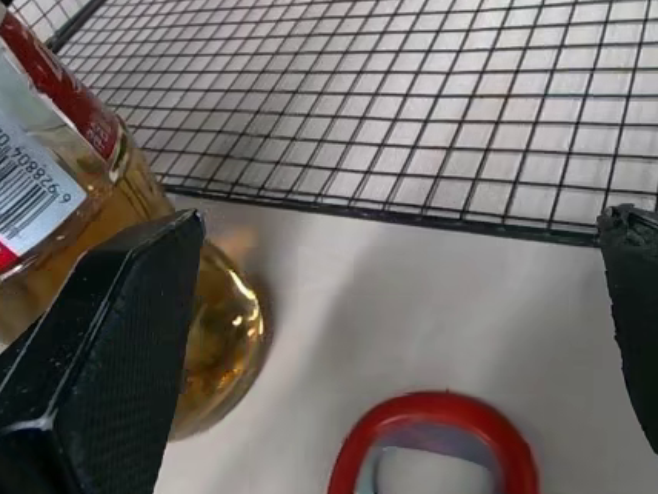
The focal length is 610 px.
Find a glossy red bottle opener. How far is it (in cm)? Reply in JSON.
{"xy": [451, 425], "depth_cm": 13.7}
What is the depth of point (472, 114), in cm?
20.7
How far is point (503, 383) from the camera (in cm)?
14.1
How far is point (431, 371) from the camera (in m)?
0.15
